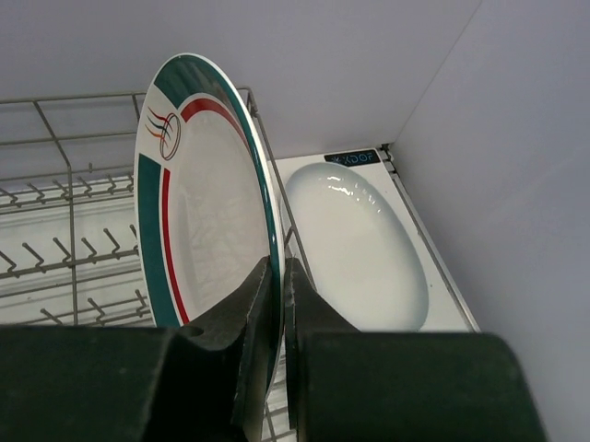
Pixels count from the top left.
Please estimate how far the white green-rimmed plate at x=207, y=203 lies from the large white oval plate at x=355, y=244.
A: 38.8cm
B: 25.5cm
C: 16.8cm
A
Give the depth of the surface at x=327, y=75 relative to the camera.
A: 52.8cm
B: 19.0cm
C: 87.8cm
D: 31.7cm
A
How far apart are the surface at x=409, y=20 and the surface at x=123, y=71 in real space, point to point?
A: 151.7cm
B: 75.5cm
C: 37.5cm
C
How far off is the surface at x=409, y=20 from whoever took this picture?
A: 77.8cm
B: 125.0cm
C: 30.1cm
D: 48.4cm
D
